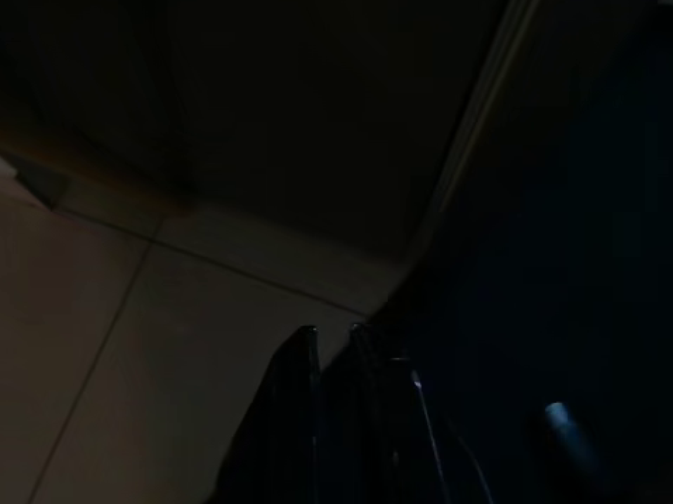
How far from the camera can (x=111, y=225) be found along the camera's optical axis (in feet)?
2.58

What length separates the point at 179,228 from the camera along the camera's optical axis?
30.88 inches

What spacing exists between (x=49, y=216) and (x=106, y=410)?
0.29 meters

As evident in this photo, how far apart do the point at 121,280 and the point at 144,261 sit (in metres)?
0.04

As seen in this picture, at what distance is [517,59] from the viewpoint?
0.33 m

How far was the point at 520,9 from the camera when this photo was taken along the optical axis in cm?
29.9

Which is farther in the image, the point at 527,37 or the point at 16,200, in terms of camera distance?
the point at 16,200

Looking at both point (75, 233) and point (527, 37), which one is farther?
point (75, 233)

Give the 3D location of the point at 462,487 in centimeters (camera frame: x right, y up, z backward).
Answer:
(1.5, -2.9, -6.8)

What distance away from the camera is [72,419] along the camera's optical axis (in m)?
0.70

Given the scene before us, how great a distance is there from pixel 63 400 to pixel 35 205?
287mm

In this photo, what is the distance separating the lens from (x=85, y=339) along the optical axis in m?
0.73

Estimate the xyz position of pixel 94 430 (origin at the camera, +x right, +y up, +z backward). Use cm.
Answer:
(-31.3, -23.1, -69.9)

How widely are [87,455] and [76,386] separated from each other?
3.56 inches

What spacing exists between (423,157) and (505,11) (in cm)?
17.1

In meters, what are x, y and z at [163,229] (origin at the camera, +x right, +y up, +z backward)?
(-0.244, 0.032, -0.784)

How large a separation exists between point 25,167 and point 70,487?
0.41 metres

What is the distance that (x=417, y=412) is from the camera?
0.255 ft

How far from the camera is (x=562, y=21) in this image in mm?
302

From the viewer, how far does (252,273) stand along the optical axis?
76.3 centimetres
